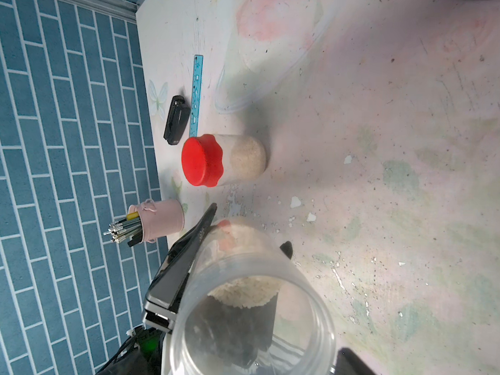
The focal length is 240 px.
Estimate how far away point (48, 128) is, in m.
0.599
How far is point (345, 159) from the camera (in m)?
0.325
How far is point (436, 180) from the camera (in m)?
0.260
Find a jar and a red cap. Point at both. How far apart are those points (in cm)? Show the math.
Jar: at (222, 159), depth ≈ 35.1 cm
Red cap: at (203, 168), depth ≈ 34.4 cm
Difference in the image plane ≈ 3.0 cm
Depth difference = 35.1 − 34.4 = 0.7 cm
Straight-line distance = √(difference in the image plane² + depth difference²) = √(3.0² + 0.7²) = 3.1 cm
